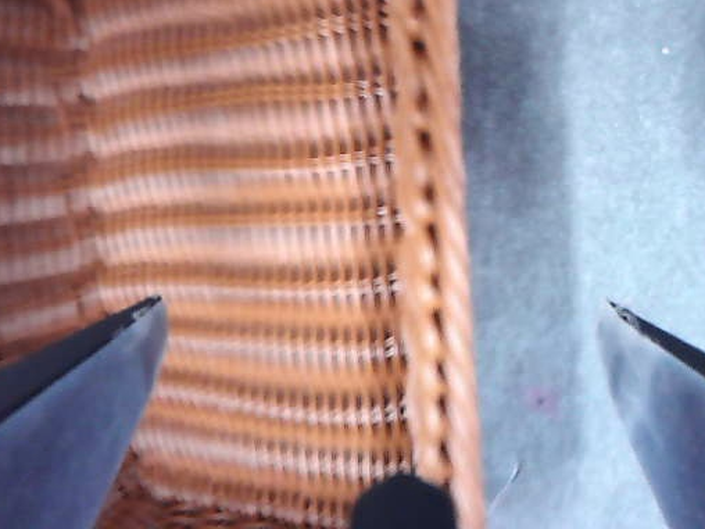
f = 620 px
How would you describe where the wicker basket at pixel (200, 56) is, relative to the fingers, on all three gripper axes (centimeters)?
From the current fingertip position, the wicker basket is reached by moving 6.8 cm to the left, 3.8 cm up and 10.8 cm forward.
